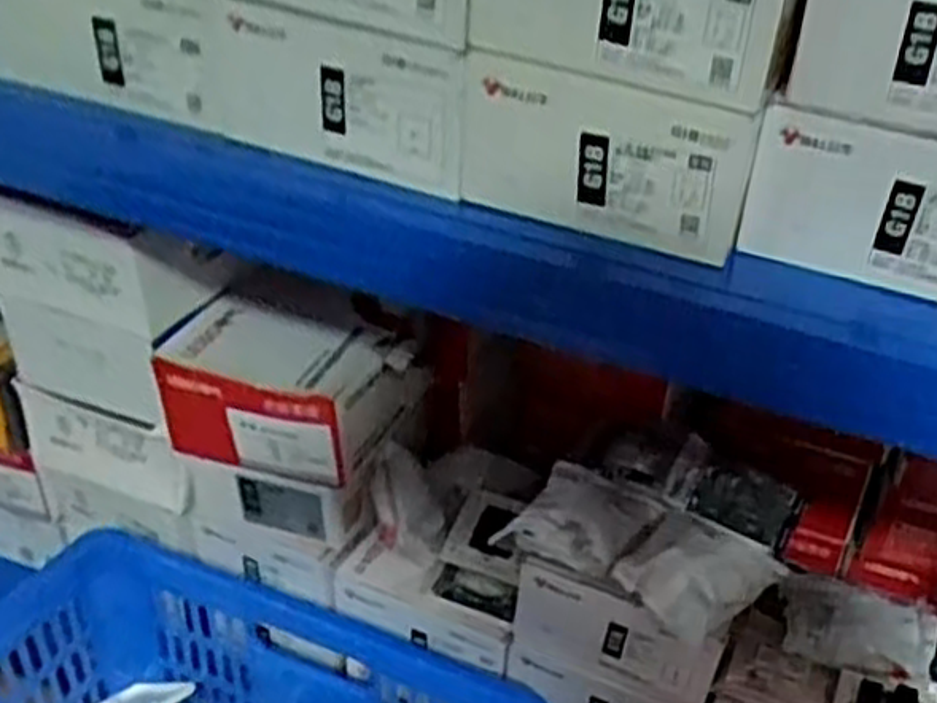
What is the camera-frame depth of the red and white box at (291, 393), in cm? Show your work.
Edge pixels: (154, 375), (427, 375)
Actual size across the view ≈ 24.0 cm
Size in the image = 427 - 154 = 273 px
Focal length ≈ 1050 px
Distance = focal length * actual size / size in the image = 1050 * 24.0 / 273 = 92.3 cm
